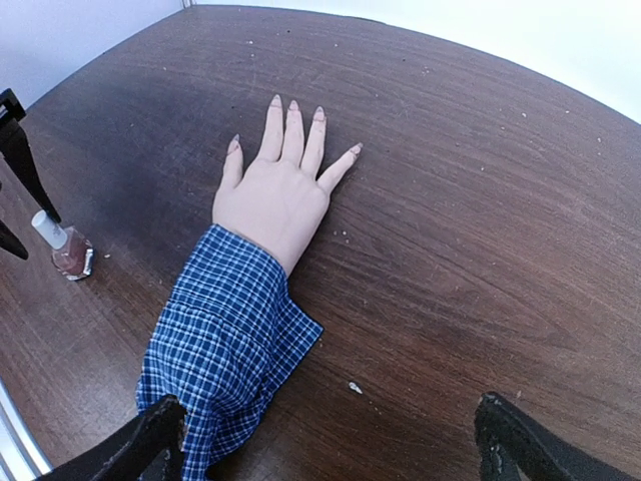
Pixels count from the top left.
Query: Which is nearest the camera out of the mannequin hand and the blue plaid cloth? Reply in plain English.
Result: The nearer one is the blue plaid cloth.
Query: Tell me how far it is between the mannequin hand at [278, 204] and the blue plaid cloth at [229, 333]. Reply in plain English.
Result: Roughly 10.1 cm.
